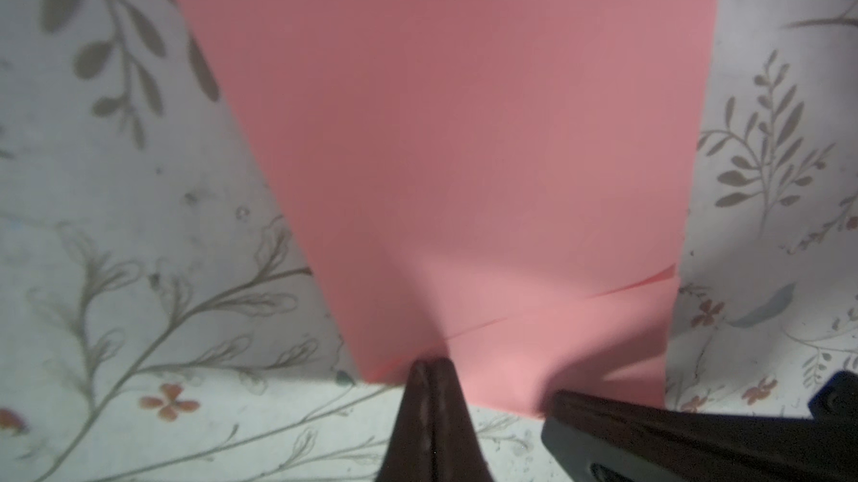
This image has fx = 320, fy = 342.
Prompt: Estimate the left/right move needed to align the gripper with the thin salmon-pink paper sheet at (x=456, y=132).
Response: For the thin salmon-pink paper sheet at (x=456, y=132): 0.6cm right.

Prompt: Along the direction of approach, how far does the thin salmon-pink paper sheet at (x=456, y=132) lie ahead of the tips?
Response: The thin salmon-pink paper sheet at (x=456, y=132) is 0.8cm ahead.

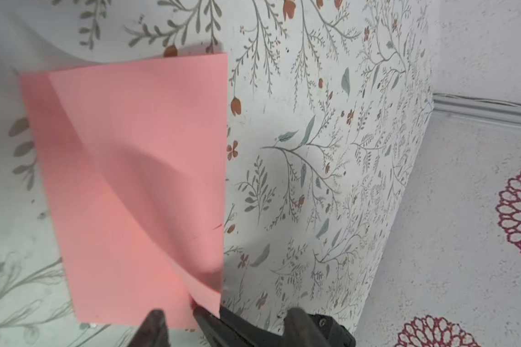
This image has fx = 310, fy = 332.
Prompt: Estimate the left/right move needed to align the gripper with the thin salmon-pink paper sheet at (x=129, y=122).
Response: For the thin salmon-pink paper sheet at (x=129, y=122): 4.3cm left.

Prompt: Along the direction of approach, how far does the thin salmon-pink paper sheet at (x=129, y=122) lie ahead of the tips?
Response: The thin salmon-pink paper sheet at (x=129, y=122) is 6.5cm ahead.

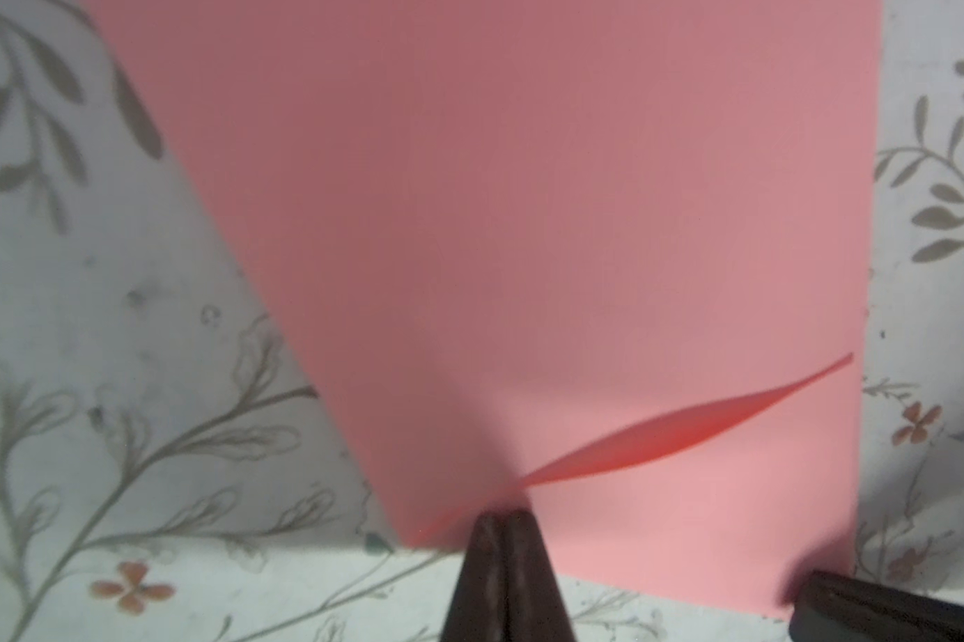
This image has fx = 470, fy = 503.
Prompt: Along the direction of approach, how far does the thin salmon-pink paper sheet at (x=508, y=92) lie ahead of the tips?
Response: The thin salmon-pink paper sheet at (x=508, y=92) is 1.0cm ahead.

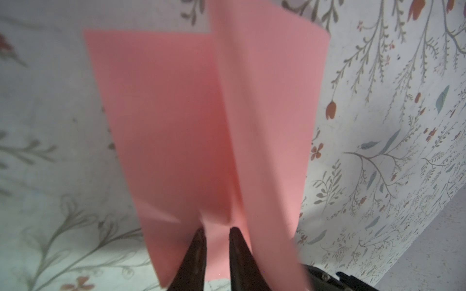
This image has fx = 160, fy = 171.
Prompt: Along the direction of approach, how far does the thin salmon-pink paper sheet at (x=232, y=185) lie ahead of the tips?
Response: The thin salmon-pink paper sheet at (x=232, y=185) is 0.7cm ahead.

